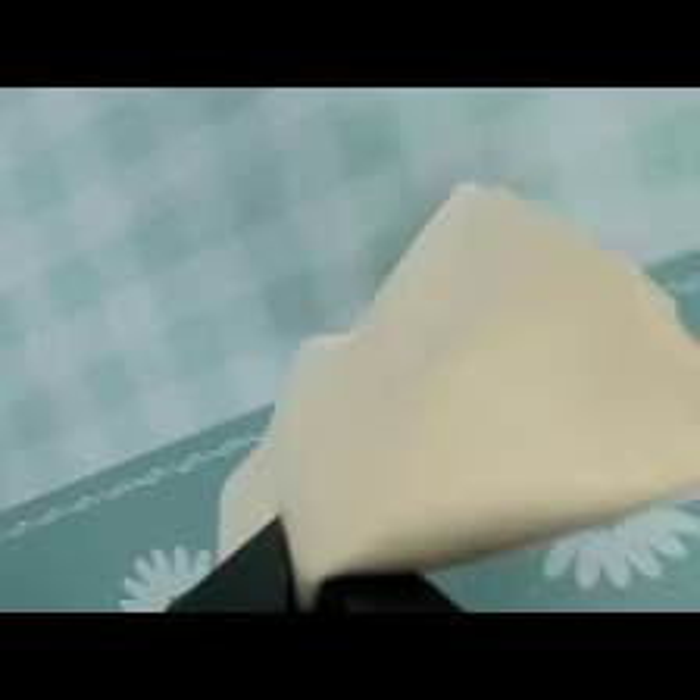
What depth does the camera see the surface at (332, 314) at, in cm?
Roughly 49.8 centimetres.
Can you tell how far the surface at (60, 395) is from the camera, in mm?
Around 584 millimetres.
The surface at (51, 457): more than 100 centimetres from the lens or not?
No
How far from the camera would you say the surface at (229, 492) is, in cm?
Somewhere near 54.7 centimetres.
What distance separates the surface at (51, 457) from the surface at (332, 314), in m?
Straight line: 0.276 metres.
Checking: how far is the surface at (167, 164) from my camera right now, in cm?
I'd say 51.7 centimetres.
